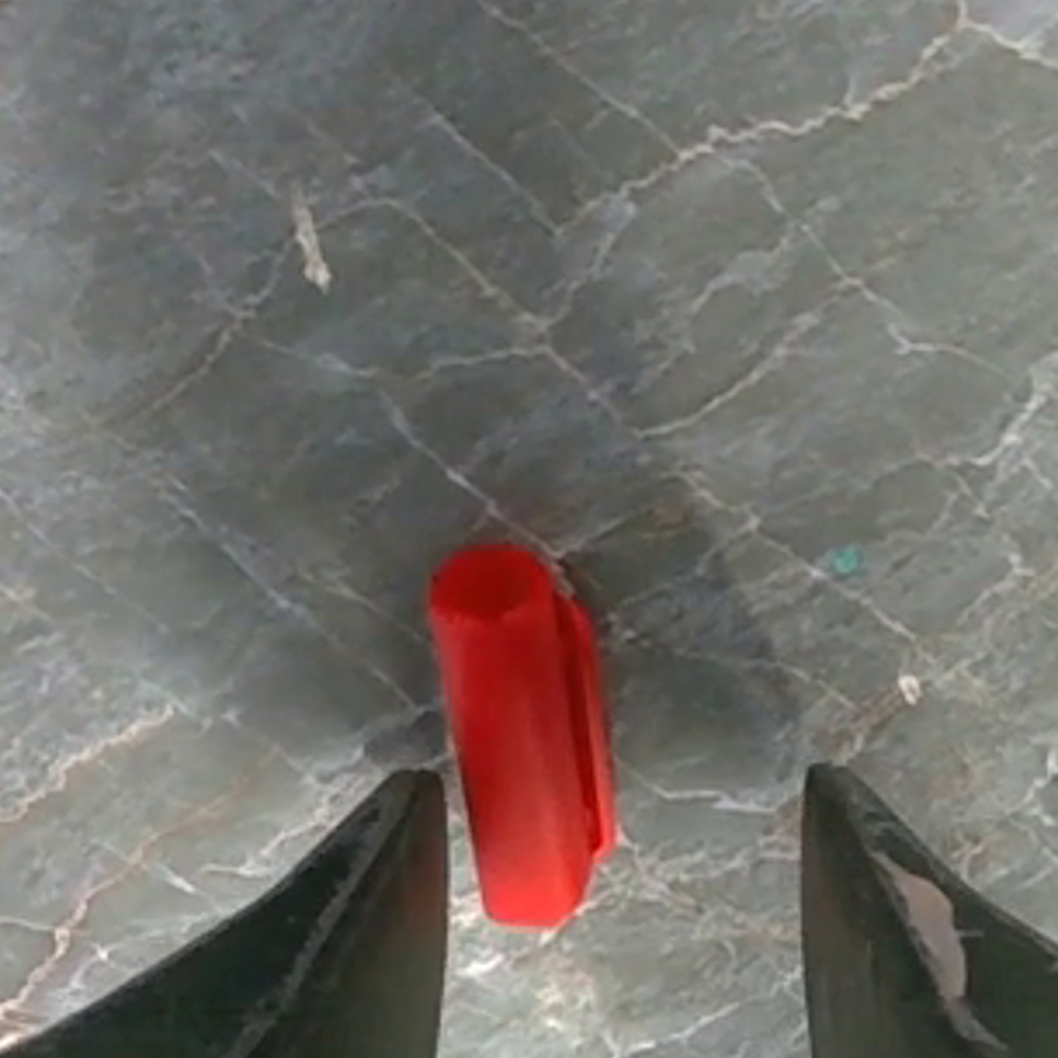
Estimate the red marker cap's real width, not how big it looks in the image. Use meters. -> approximately 0.014 m
